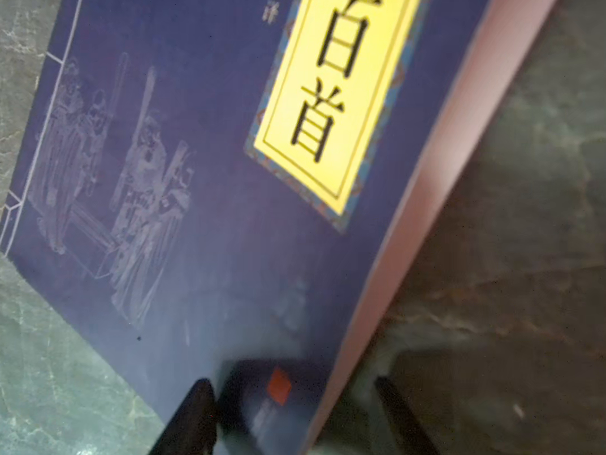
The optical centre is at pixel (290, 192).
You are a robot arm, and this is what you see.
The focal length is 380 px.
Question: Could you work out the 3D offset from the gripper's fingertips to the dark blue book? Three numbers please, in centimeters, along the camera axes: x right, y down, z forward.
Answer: (0.0, -8.3, -0.9)

